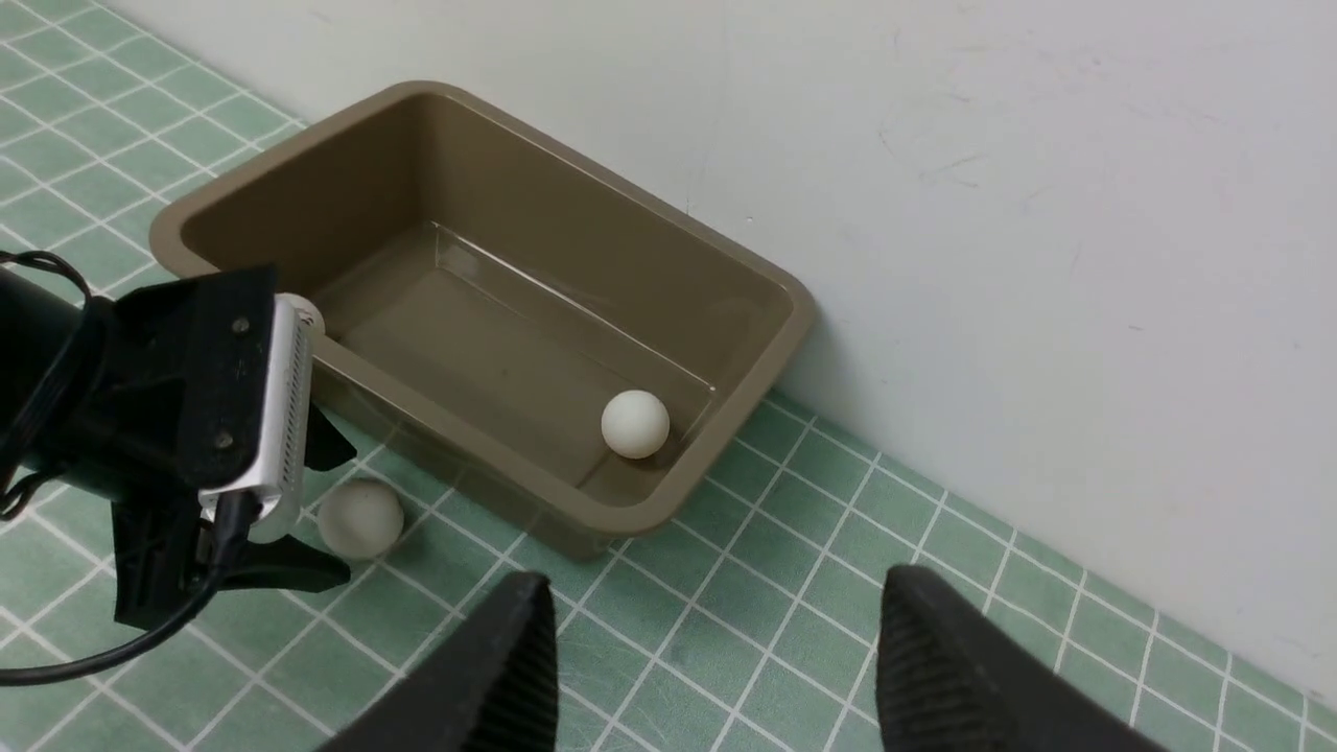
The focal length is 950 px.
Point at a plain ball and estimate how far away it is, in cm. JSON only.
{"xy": [633, 421], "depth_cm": 54.1}
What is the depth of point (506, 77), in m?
0.596
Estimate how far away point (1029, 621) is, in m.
0.568
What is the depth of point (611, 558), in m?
0.523
